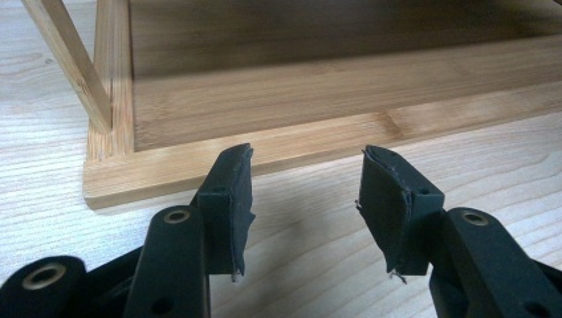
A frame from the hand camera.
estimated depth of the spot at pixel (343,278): 11.8 centimetres
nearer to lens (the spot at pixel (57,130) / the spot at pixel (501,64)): the spot at pixel (57,130)
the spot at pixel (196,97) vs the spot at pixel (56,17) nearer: the spot at pixel (56,17)
